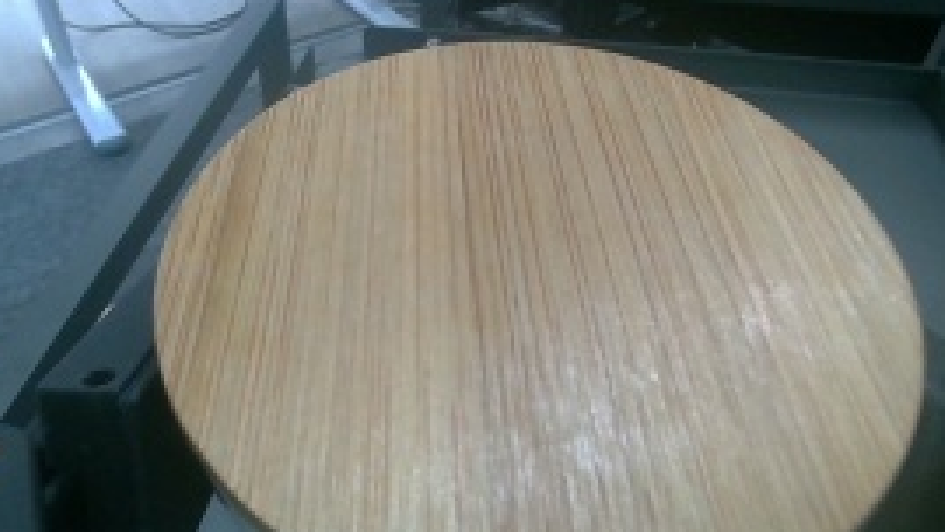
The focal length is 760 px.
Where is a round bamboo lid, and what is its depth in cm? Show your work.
Pixel: (540, 334)
Endpoints: (159, 337), (918, 337)
Size in the image = 918 - 159 = 759 px
Physical size ~ 5.9 cm
Distance = focal length * physical size / size in the image = 760 * 5.9 / 759 = 5.9 cm
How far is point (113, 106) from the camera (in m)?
1.647
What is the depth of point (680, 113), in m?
0.077
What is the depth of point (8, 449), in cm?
7.0
